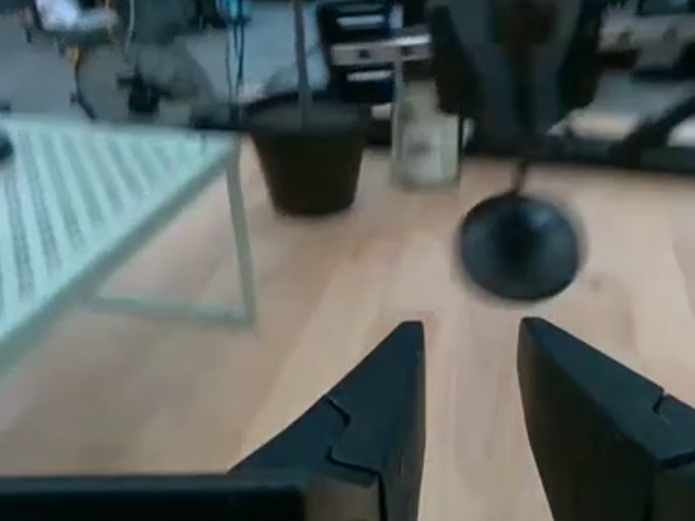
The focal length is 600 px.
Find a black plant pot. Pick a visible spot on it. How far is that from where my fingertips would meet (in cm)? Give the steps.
Where the fingertips would meet: pixel (465, 339), depth ≈ 11.0 cm
Black plant pot: pixel (307, 147), depth ≈ 51.4 cm
Ahead = object depth - fingertip depth = 51.4 - 11.0 = 40.4 cm
Right of the fingertips ≈ -9.7 cm
Down from the fingertips ≈ -9.3 cm
Straight-line distance = √(ahead² + right² + down²) = √(40.4² + (-9.7)² + (-9.3)²) = 42.6 cm
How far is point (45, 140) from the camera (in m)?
0.373
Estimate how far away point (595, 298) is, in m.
0.471
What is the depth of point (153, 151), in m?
0.361
